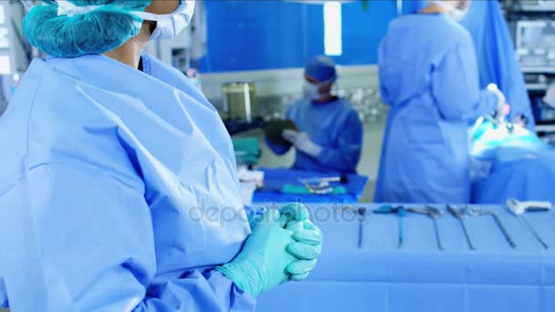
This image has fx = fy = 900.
Input: need width of the blue surgical gown at pixel column 428, row 110
No need to be exact. Reply in plain English.
Output: About 2 ft across.
Input: how far away is the blue surgical gown at pixel column 428, row 110 from the camera in this shot
No need to be exact. Reply in plain English.
Output: I'd estimate 16 ft.
